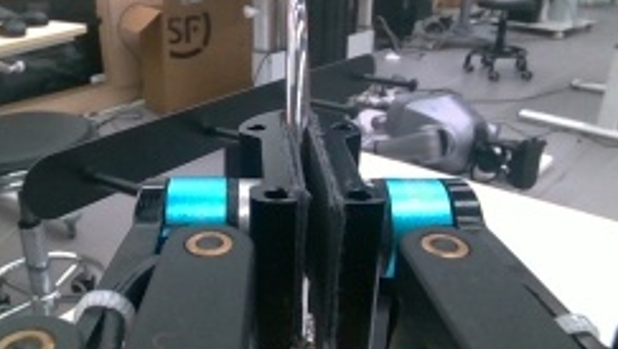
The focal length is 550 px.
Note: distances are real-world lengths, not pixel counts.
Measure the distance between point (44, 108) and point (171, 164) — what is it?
252.1 cm

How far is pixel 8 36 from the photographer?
51.74 inches

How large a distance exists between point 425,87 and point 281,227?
312.5 centimetres

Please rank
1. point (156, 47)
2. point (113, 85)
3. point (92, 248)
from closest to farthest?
point (92, 248) < point (156, 47) < point (113, 85)

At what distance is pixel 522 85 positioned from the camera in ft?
10.587

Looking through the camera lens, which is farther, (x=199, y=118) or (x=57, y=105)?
(x=57, y=105)

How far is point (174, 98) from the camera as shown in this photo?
2.540 meters

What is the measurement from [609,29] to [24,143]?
4882mm

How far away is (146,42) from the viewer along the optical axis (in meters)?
2.555

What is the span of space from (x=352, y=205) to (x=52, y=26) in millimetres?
1606

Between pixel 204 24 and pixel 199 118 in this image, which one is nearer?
pixel 199 118

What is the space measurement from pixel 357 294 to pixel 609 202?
2139mm

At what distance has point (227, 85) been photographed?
268.6 centimetres

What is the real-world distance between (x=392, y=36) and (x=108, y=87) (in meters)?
2.160

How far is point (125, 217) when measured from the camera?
178.4 cm

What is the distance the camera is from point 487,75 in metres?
3.398

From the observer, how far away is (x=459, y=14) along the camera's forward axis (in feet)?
14.828

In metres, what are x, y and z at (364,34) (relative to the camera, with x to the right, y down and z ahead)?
(0.257, -0.666, 2.645)

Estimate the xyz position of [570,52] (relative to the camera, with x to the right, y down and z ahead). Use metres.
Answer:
(1.777, -0.842, 3.964)

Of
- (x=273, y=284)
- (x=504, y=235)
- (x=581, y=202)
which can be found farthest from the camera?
(x=581, y=202)

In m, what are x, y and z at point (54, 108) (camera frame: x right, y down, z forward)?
(-1.202, -0.312, 2.478)

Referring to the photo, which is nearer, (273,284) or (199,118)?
(273,284)

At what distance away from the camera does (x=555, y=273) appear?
487mm
